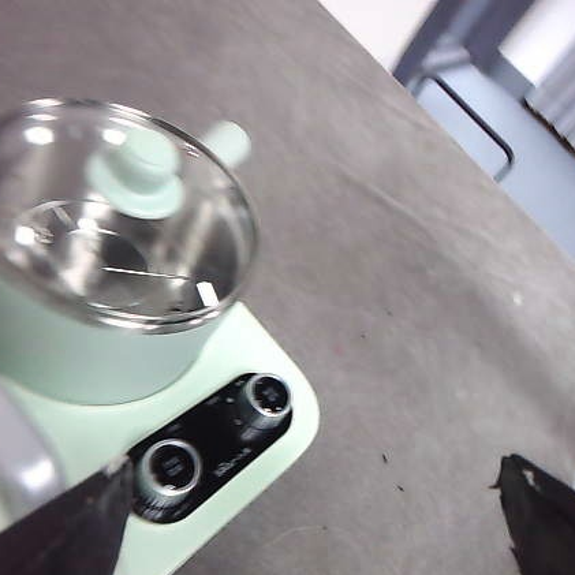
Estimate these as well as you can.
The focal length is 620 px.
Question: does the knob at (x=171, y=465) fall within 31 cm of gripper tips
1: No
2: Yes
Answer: 2

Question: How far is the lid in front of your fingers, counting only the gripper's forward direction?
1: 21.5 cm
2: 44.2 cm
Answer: 1

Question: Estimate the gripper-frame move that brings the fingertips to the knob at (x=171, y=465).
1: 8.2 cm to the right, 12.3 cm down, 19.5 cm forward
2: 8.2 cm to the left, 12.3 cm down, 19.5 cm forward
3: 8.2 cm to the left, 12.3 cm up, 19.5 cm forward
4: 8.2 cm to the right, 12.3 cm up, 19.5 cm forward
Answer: 2

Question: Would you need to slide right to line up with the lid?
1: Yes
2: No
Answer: 2

